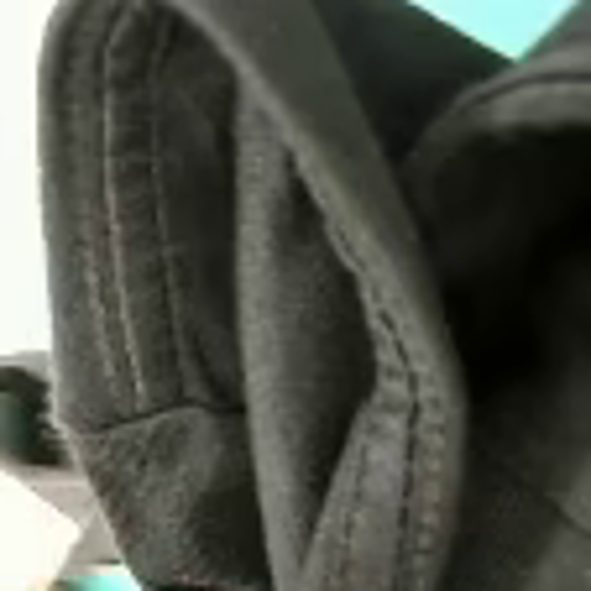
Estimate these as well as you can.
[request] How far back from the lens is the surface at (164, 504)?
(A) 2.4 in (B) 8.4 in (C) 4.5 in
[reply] (B) 8.4 in
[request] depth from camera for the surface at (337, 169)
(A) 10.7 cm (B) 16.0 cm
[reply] (B) 16.0 cm
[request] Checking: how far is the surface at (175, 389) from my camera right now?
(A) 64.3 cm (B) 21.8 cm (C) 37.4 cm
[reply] (B) 21.8 cm
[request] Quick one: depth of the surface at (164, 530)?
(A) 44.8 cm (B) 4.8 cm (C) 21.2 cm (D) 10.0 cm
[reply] (C) 21.2 cm
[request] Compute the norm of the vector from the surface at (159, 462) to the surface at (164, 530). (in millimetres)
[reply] 13 mm
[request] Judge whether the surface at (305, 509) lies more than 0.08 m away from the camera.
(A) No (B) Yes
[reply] (B) Yes
